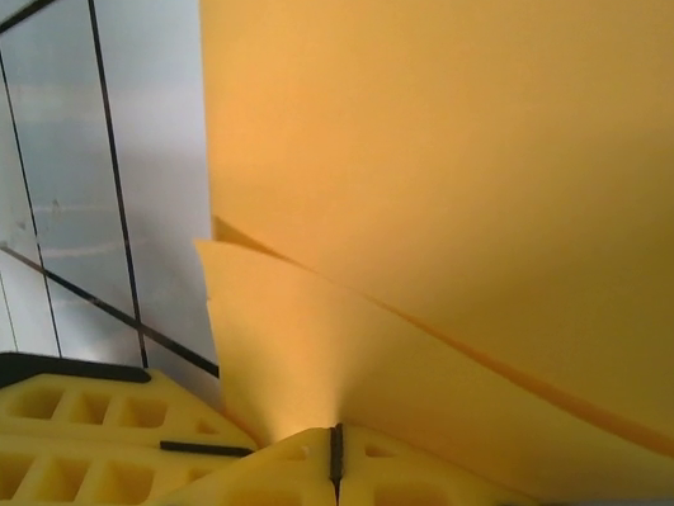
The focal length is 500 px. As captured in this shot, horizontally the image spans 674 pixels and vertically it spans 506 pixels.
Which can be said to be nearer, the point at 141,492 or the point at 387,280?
the point at 387,280

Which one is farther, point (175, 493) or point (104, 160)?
point (104, 160)

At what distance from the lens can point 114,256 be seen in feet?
0.52

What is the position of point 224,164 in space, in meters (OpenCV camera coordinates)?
(-0.023, -0.018, 0.103)

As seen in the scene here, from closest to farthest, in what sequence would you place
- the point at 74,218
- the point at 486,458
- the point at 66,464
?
the point at 486,458
the point at 66,464
the point at 74,218

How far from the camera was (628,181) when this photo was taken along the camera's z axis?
5.2 centimetres

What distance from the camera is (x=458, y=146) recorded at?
6.5cm

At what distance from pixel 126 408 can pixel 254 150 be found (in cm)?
7.0

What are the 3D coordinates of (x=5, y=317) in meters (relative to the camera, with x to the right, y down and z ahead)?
(-0.214, 0.042, 0.316)

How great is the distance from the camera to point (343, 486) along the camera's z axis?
0.07 meters

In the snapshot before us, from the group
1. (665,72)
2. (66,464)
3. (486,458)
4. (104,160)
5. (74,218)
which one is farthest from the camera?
(74,218)

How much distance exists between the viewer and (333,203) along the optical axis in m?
0.08

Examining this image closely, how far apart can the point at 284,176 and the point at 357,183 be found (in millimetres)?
17

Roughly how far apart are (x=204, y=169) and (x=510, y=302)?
0.241 ft

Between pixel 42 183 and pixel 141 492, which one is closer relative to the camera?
pixel 141 492

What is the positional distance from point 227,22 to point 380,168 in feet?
0.15

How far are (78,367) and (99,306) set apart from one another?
0.191 ft

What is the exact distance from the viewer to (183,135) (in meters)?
0.11

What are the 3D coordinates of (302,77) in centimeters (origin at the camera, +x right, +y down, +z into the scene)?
(-0.6, -2.9, 8.3)

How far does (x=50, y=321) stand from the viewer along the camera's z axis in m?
0.24

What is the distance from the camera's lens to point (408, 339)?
0.08m

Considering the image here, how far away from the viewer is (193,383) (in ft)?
0.45

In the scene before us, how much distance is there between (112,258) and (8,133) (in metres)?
0.11
